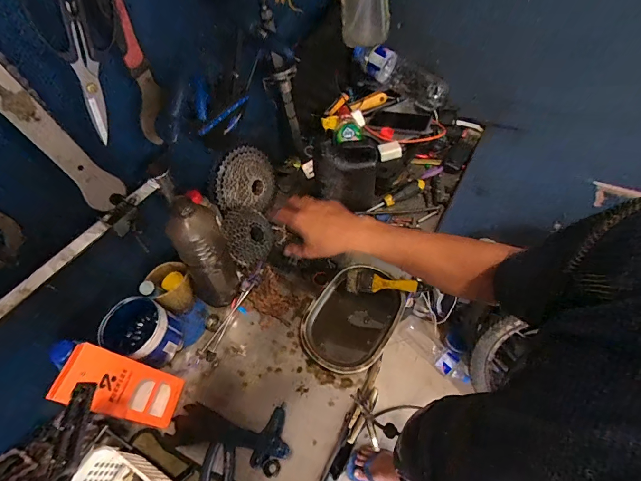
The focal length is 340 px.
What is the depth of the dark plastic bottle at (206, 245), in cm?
59.7
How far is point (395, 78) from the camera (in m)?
0.865
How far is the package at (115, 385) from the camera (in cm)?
51.7
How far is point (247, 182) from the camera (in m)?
0.717
